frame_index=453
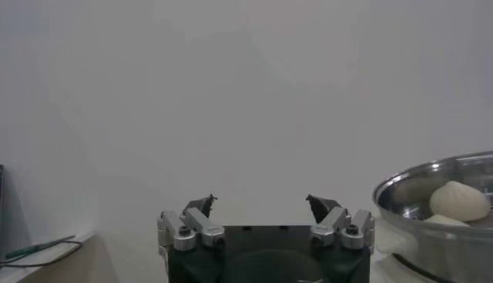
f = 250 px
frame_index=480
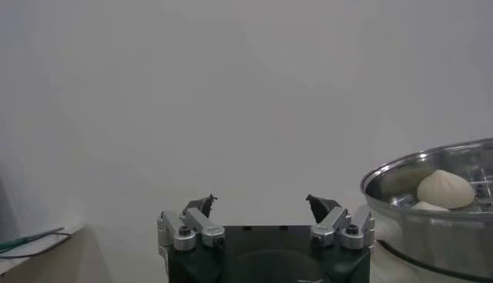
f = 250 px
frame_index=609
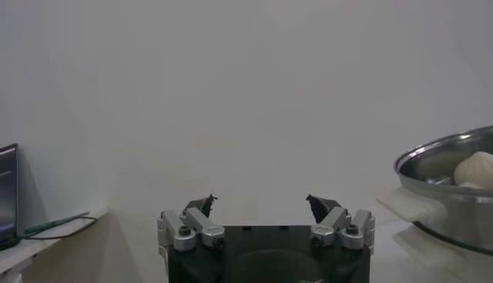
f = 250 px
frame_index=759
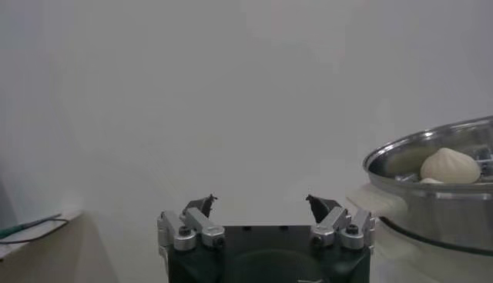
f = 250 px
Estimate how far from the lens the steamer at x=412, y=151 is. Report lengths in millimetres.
Approximately 442 mm.
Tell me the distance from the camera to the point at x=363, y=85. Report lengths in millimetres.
Approximately 632 mm.
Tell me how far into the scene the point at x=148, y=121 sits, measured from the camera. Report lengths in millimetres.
Approximately 633 mm.
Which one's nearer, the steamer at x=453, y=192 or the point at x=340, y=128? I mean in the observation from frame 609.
The steamer at x=453, y=192.
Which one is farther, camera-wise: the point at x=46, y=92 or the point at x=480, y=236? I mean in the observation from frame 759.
The point at x=46, y=92.
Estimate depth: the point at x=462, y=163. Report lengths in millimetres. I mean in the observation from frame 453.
Approximately 440 mm.
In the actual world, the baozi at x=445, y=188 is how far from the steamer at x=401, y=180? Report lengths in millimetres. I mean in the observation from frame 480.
Approximately 65 mm.
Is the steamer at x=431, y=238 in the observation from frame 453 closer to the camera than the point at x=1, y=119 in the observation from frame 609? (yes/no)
Yes.
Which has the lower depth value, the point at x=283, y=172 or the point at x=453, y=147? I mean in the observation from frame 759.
The point at x=453, y=147.
